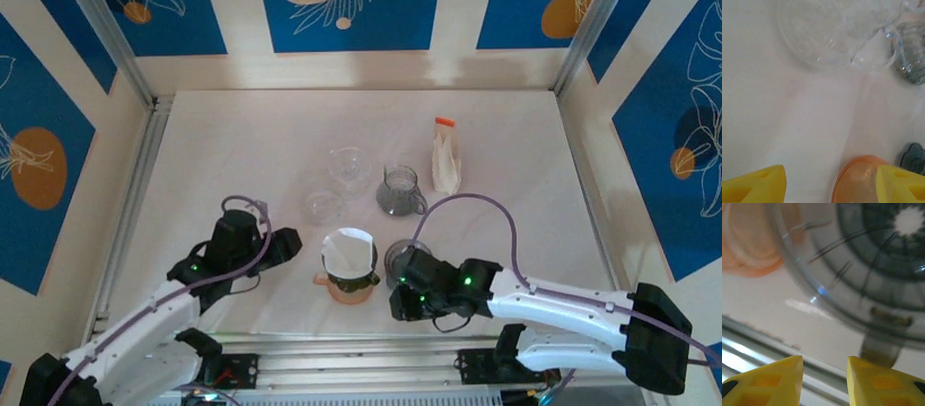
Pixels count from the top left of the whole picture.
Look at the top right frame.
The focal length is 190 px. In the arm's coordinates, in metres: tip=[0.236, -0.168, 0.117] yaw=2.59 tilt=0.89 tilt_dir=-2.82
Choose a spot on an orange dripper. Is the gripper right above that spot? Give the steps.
Orange dripper: pixel (859, 191)
Where the gripper would land: (761, 158)
Offset right in the image ~ 0.125 m
Offset up in the image ~ -0.048 m
Image right, in the arm's axes = (cos(yaw), sin(yaw)) = (cos(2.59), sin(2.59)) = (-0.852, 0.524)
Image up, in the arm's axes = (-sin(yaw), cos(yaw)) = (-0.524, -0.852)
Move = offset right * image right + offset up * image up = 0.125 * (-0.852, 0.524) + (-0.048) * (-0.524, -0.852) = (-0.081, 0.106) m
Target = tip + move = (0.236, -0.168) + (-0.081, 0.106) = (0.155, -0.062) m
Length of the move = sqrt((-0.081)**2 + 0.106**2) = 0.133 m
Lined up (within 0.02 m)? 0.133 >= 0.02, so no
